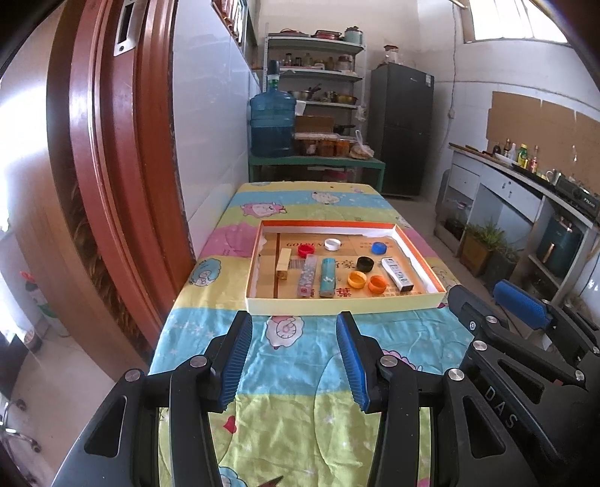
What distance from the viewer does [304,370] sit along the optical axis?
24.1 cm

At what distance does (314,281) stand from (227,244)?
20.0 centimetres

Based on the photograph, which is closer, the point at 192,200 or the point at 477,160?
the point at 192,200

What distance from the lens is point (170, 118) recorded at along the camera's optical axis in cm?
26.2

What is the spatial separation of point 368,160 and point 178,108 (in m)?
1.242

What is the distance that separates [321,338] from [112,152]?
0.364 m

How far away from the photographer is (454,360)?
0.236m

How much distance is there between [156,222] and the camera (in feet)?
0.910

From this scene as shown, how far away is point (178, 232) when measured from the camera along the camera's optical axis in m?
0.340

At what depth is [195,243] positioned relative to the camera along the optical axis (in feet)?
1.362

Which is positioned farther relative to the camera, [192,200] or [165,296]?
[192,200]

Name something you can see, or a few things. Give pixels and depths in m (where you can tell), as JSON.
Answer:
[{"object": "blue water jug", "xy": [271, 120]}, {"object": "shallow cardboard tray", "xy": [337, 307]}, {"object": "fridge", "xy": [401, 127], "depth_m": 1.900}]

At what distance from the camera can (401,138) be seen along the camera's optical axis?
1.969 meters

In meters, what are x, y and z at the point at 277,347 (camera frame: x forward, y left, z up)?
(0.268, 0.023, -0.110)

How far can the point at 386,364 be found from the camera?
2.94 inches

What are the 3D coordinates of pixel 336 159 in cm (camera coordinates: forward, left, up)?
(124.5, -23.7, 56.4)

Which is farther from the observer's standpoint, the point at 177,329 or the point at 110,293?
the point at 110,293

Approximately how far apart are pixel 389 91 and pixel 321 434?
2.489m
